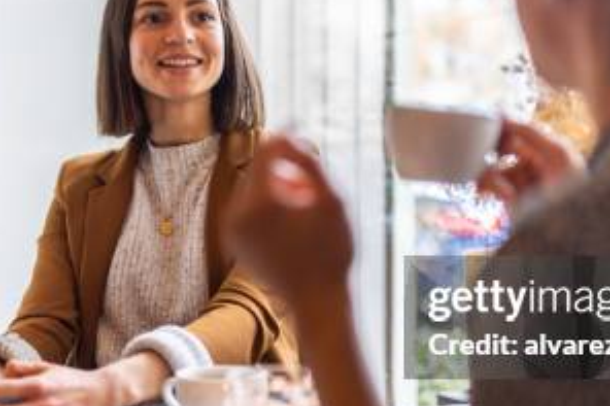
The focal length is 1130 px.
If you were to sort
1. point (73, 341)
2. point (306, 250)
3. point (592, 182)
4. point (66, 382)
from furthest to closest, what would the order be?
point (73, 341) → point (66, 382) → point (306, 250) → point (592, 182)

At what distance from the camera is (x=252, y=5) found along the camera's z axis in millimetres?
2832

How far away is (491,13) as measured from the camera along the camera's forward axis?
2664mm

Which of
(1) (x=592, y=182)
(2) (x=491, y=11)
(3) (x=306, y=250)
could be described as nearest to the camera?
(1) (x=592, y=182)

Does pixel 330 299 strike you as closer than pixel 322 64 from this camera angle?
Yes

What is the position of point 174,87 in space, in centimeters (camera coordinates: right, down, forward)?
(-23, -21, 200)

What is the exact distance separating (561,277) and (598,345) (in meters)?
0.04

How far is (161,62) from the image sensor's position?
2005 mm

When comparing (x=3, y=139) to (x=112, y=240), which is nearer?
(x=112, y=240)

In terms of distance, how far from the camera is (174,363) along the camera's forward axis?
1.52 m

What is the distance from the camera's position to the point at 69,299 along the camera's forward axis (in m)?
1.87

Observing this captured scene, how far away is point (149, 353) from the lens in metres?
1.53

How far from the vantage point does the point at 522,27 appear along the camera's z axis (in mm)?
717

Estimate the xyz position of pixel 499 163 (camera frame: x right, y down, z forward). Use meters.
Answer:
(0.17, -0.04, 1.01)

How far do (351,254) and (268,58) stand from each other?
2178 mm

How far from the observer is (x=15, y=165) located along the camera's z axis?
270 centimetres

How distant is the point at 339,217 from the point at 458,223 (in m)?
1.63

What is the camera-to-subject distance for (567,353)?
606 mm

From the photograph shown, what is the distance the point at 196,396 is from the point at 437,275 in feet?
3.51

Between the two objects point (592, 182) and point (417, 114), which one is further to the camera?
point (417, 114)

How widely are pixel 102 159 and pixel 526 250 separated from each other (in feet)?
5.04

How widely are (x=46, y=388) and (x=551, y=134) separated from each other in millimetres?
649

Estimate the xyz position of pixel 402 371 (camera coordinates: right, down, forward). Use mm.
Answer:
(242, 418, 2799)
